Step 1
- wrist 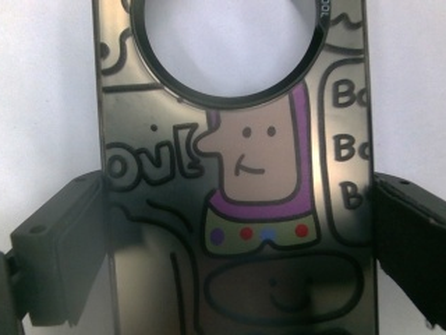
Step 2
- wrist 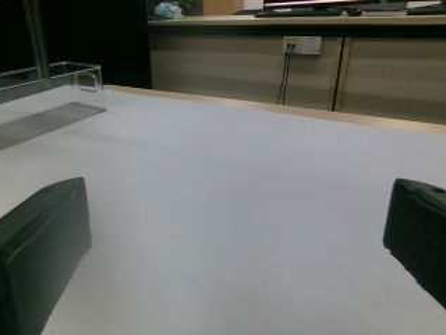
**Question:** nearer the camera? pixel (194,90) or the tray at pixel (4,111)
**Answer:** the tray at pixel (4,111)

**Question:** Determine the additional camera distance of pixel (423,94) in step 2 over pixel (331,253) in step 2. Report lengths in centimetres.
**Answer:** 116.0cm

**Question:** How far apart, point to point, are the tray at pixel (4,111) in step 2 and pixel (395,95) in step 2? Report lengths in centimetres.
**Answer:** 151.8cm

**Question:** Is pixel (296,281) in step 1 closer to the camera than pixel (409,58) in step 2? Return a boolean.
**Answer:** true

